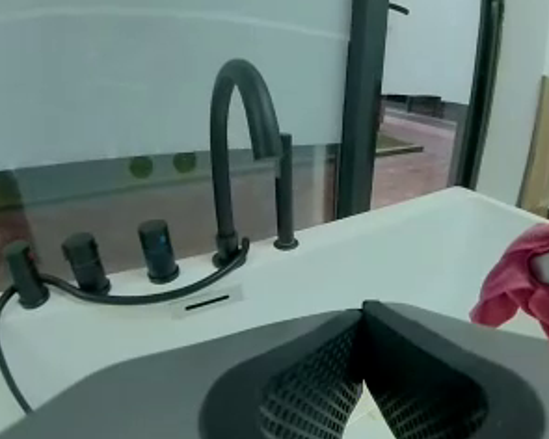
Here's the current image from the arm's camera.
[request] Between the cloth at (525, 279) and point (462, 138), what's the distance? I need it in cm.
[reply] Approximately 151.3 centimetres.
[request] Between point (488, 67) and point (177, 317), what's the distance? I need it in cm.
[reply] Approximately 174.2 centimetres.
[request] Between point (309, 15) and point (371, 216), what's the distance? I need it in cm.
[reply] Approximately 69.8 centimetres.
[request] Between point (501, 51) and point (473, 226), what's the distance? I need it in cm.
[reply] Approximately 122.0 centimetres.
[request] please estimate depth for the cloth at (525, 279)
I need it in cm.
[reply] Somewhere near 15.8 centimetres.
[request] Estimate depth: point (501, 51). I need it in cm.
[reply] That's 101.6 centimetres.
